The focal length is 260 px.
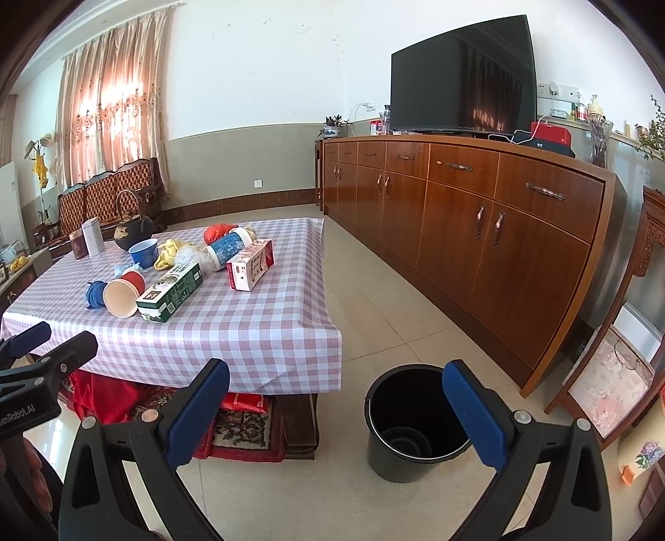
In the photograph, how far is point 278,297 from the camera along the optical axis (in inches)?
15.15

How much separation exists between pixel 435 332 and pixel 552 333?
0.503 meters

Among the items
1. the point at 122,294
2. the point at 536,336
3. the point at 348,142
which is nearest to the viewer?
the point at 122,294

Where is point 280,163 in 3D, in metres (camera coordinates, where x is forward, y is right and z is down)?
(2.603, -0.620, -1.393)

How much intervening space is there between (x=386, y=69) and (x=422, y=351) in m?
2.229

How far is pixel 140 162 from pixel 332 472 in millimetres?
3109

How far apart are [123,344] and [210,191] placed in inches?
106.45

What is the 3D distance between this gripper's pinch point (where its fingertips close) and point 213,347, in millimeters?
256

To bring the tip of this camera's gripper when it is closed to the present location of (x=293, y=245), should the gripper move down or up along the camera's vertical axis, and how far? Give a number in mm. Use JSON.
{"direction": "up", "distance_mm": 132}

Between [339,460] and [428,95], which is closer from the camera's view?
[339,460]

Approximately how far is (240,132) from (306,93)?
858 mm

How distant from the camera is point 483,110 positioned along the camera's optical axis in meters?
0.840

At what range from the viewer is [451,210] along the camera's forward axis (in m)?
0.927

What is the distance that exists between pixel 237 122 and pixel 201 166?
626 millimetres

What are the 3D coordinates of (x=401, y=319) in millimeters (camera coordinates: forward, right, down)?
(1078, 287, 140)

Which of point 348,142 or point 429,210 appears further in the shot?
point 348,142

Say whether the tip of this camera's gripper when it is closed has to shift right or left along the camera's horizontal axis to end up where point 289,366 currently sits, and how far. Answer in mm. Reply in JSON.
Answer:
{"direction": "left", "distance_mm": 64}

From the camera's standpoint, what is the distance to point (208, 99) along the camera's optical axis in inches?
76.65

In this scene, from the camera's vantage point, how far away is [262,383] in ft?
1.183

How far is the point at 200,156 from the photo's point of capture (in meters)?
2.251

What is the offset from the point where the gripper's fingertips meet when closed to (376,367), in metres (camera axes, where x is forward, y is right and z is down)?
(0.715, 0.142, 0.241)

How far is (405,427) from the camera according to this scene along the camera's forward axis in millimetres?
616

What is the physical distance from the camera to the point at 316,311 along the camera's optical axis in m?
0.388

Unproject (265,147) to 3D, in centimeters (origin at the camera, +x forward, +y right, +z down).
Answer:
(245.0, -77.2, -154.2)

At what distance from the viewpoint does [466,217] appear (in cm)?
85.7

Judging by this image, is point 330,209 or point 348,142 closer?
point 348,142

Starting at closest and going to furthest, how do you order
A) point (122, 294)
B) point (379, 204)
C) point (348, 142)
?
point (122, 294)
point (379, 204)
point (348, 142)
